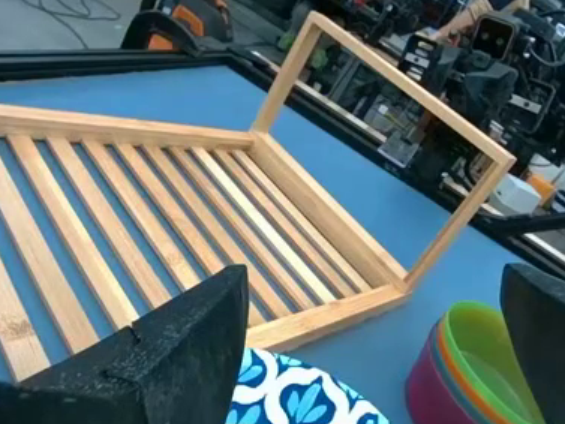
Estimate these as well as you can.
I need the actual distance from point (484, 147) to point (399, 57), not the on-screen one. (Unit: cm)
=> 25.1
I need the actual distance from point (270, 18) to point (339, 159), not the on-screen one. (Unit: cm)
=> 309.2
I need the actual distance from point (486, 188) to point (174, 261), not the on-screen one. (Unit: cm)
=> 25.0
whether point (339, 159) is farther from the viewer than point (270, 18)
=> no
Give me the range from the camera to point (484, 147). (Unit: cm)
=> 38.0
Depth to point (486, 188), please. (Unit: cm)
=> 38.3
Tell me the distance between the camera and point (87, 54). (Unit: cm)
=> 53.6
